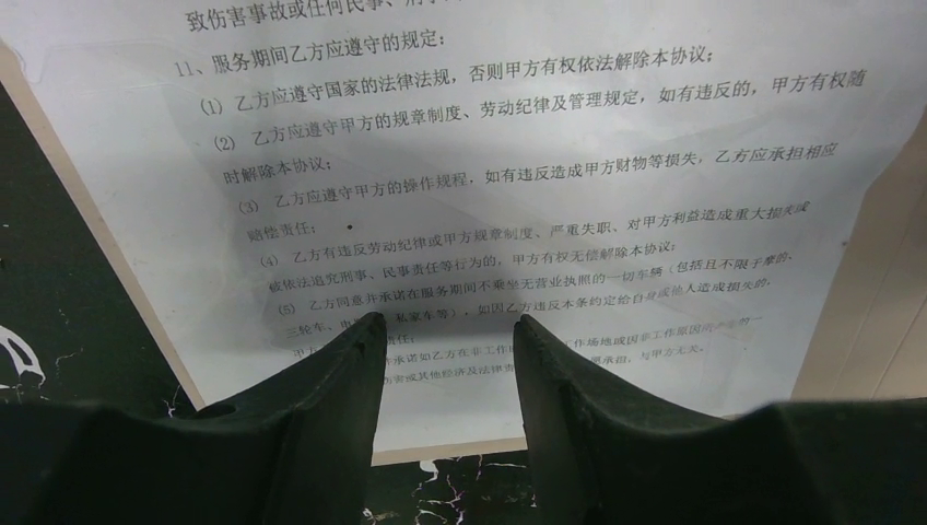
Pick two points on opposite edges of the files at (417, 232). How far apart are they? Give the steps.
Real span ≈ 21.4 cm
Endpoints: (109, 232), (851, 232)
Span in pixels = 851 - 109 = 742 px
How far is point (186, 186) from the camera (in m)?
0.12
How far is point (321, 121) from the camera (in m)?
0.11
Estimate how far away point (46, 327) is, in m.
0.14
